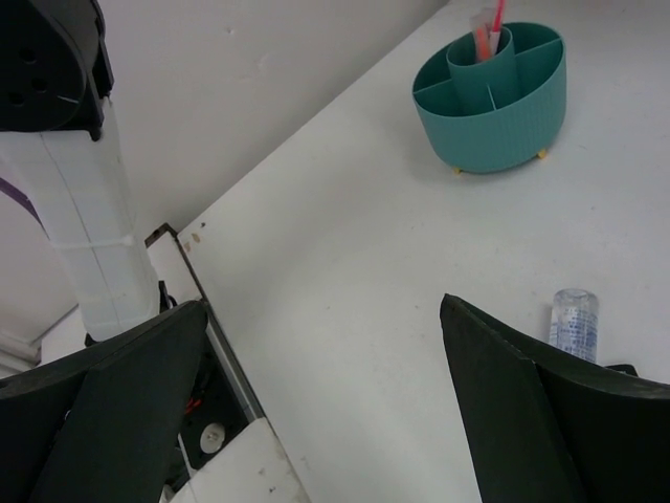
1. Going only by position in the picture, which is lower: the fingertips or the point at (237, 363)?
The point at (237, 363) is lower in the picture.
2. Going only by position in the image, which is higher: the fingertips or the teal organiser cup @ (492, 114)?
The teal organiser cup @ (492, 114) is higher in the image.
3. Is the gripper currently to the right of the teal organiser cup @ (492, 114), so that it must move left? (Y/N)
N
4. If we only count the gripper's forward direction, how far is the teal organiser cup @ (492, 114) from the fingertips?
Around 10.0 in forward.
